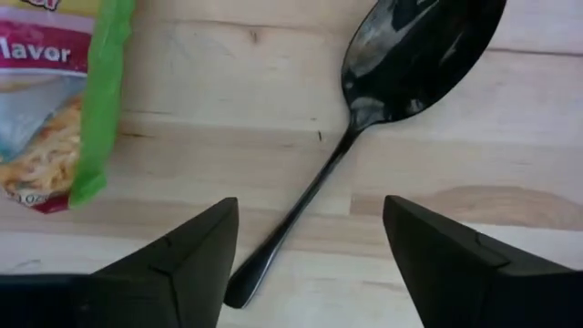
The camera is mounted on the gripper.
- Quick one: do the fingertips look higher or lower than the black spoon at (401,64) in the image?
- The fingertips are lower in the image.
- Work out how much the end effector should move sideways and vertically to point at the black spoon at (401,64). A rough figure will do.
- You'd go 3 cm right and 5 cm up.
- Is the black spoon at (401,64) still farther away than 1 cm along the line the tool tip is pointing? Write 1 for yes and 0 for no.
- 1
